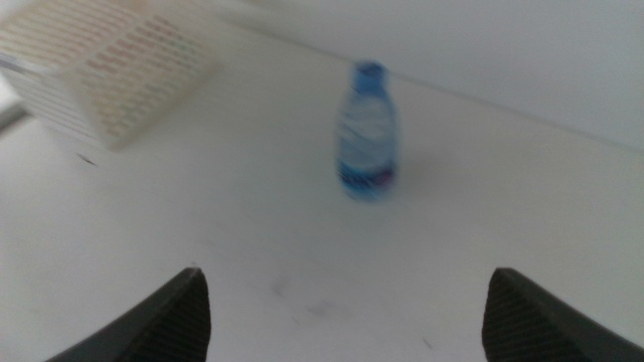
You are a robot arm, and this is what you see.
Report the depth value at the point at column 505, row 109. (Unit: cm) ~60.4 cm
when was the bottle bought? Can't tell from a photo.
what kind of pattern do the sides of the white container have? Rows of small slots or holes.
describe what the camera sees A blue bottle stands upright on a pale, mostly empty surface, with a white basket-like container at the upper left. Two dark gripper fingers show at the bottom edge. The image is a bit blurry and there are a few faint smudges on the surface.
